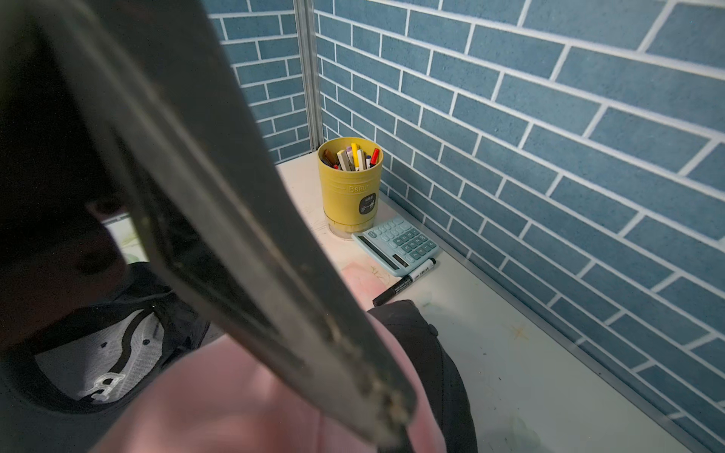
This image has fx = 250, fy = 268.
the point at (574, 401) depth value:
13.9 inches.
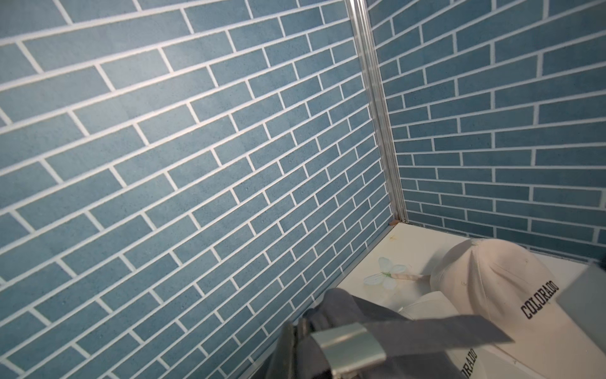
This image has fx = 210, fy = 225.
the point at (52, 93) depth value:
11.8 inches.
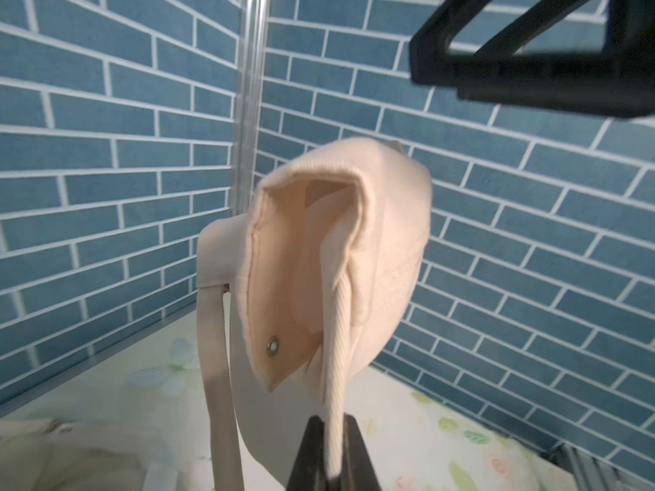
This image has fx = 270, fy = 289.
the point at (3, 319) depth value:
12.7 inches.
